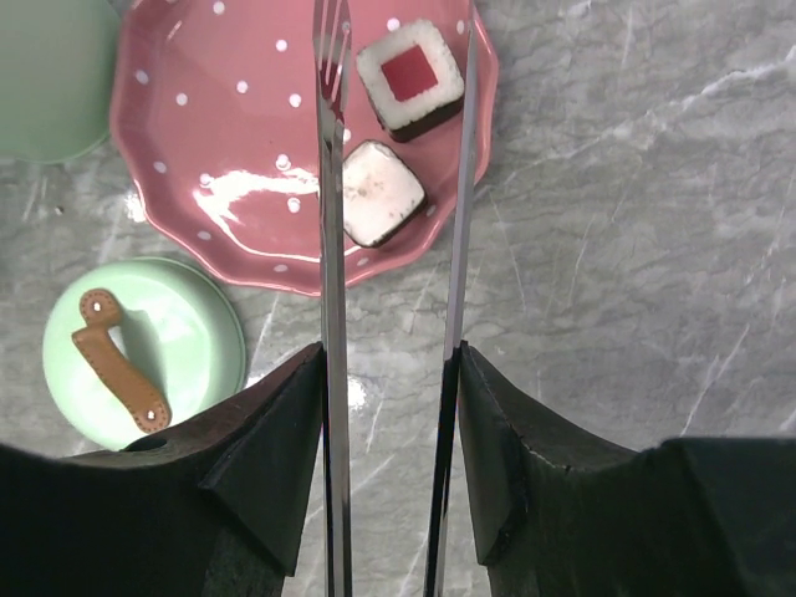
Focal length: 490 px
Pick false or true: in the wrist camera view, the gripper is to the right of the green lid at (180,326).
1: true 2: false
1: true

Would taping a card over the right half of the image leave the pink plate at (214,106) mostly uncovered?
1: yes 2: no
1: yes

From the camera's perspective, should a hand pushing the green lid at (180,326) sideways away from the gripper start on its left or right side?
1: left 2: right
2: right

